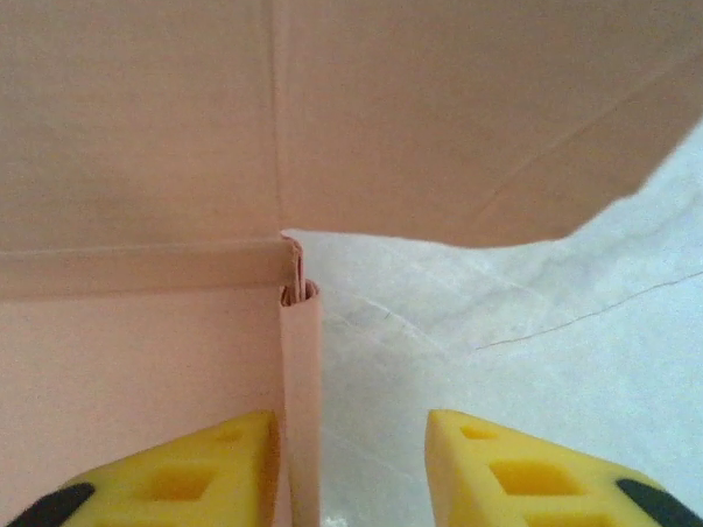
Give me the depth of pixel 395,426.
120 millimetres
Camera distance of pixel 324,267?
115 millimetres
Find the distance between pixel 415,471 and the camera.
122 millimetres
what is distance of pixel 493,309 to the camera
123 millimetres
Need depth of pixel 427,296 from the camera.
120 millimetres
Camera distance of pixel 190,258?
109 millimetres
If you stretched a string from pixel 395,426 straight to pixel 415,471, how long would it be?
14 millimetres
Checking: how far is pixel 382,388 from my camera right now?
119 millimetres
